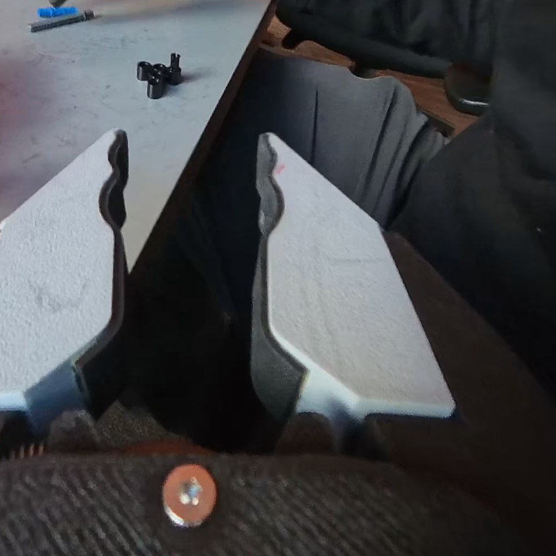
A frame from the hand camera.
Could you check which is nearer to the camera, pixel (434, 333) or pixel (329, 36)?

Pixel (434, 333).

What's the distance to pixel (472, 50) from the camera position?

14.3 inches.

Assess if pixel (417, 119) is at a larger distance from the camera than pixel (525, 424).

Yep.

